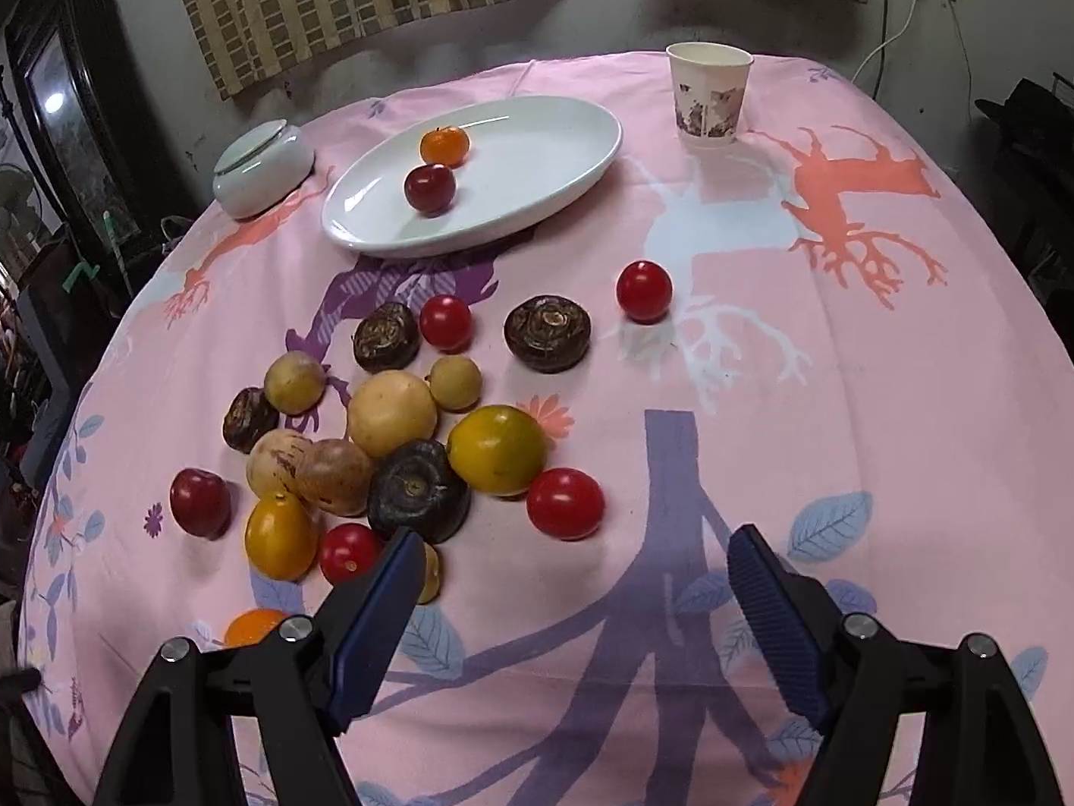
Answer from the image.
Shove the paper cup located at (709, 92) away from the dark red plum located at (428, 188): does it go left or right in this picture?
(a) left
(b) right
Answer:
(b)
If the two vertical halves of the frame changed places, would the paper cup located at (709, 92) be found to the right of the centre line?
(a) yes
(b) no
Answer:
(b)
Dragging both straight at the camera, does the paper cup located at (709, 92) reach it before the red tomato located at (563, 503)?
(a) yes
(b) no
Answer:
(b)
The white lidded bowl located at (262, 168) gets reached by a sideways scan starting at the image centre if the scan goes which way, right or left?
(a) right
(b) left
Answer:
(b)
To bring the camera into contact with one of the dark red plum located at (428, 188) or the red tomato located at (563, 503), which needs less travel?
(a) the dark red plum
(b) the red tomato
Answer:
(b)
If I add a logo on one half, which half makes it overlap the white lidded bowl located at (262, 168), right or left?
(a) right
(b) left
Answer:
(b)
